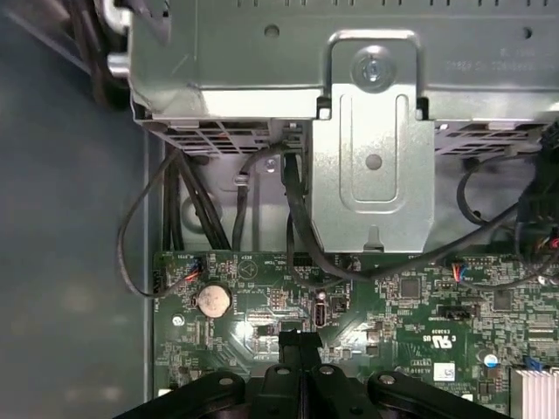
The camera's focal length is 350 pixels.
**From the camera's viewpoint, is the metal drive cage seen at <372, 132> closer in than the round coin battery seen at <212, 299>? Return a boolean.**
true

**Work out how far the round coin battery seen at <212, 299> is from the metal drive cage seen at <372, 132>. In centimetres, please.**
14.1 centimetres

**What is the distance between point <524, 186> and point <529, 86>, measured point to point, in centimetres?**
12.1 centimetres

**Tell me the distance from the viewpoint to point <209, 65>. In centimetres, please.**
13.9 centimetres

